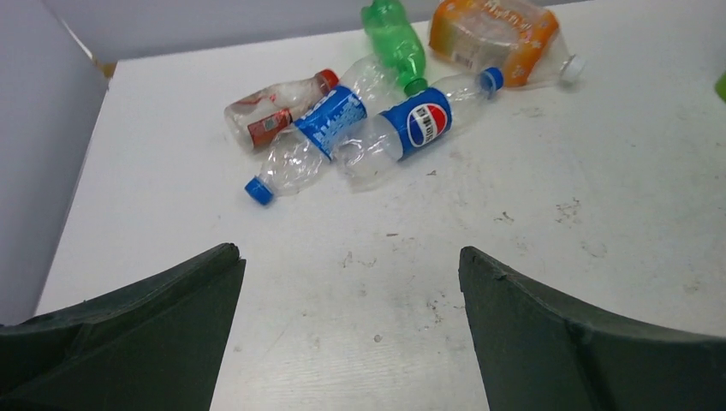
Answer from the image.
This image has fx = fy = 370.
Prompt: Sweeping your eyes left to right across the picture, which one do you see second, the green bottle at pixel (389, 30) or the red label at pixel (263, 128)?
A. the red label
B. the green bottle
Response: B.

Prompt: To place a cup beside the Pepsi bottle at pixel (444, 107) on the side away from the red label at pixel (263, 128), should it go left or right of the Pepsi bottle at pixel (444, 107) in the image?
A. right
B. left
Response: A.

